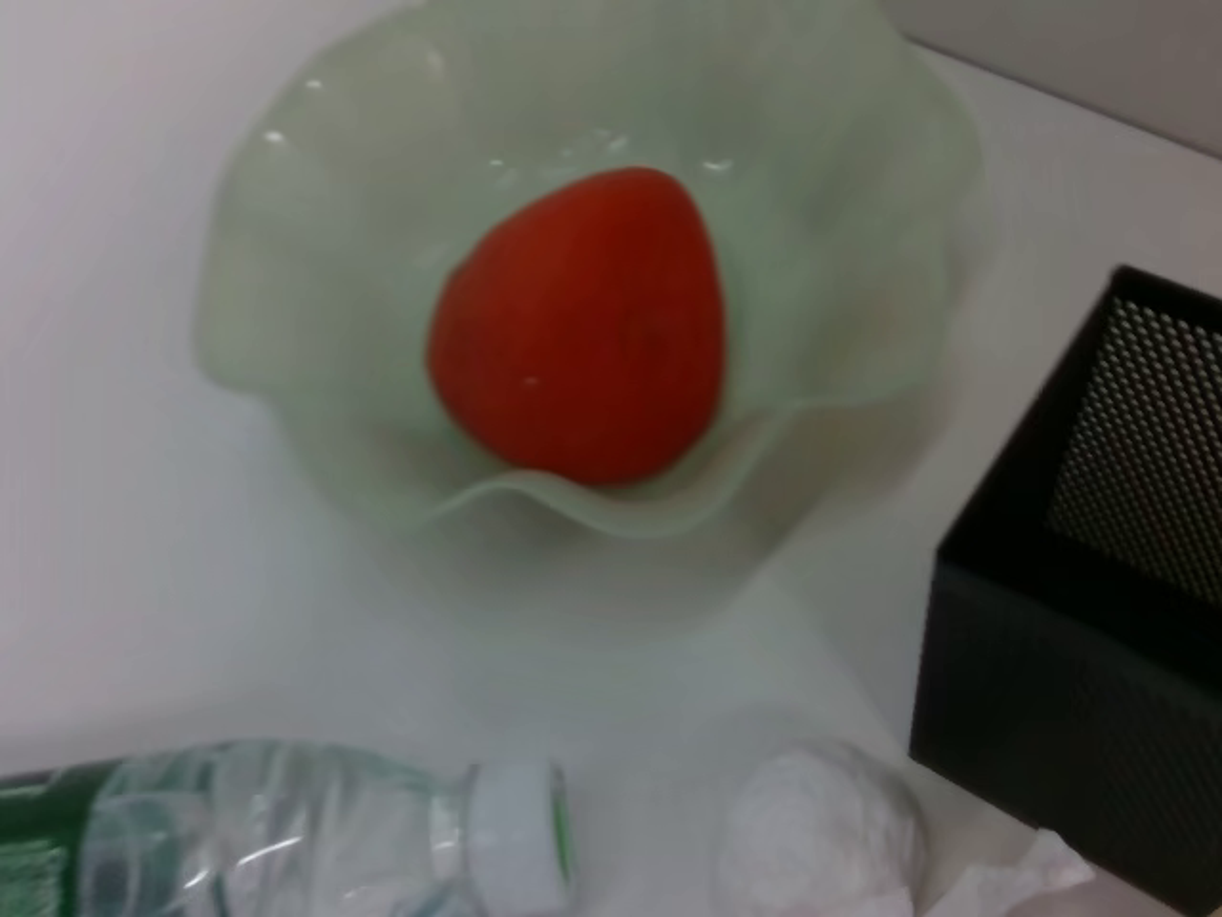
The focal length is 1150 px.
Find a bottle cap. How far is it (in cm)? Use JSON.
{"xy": [518, 833], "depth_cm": 24.9}
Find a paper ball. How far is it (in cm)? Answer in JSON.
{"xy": [821, 833], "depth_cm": 27.3}
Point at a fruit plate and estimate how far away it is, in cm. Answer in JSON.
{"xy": [289, 213], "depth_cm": 36.0}
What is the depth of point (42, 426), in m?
0.381
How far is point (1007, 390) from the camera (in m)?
0.330
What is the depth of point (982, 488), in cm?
19.5
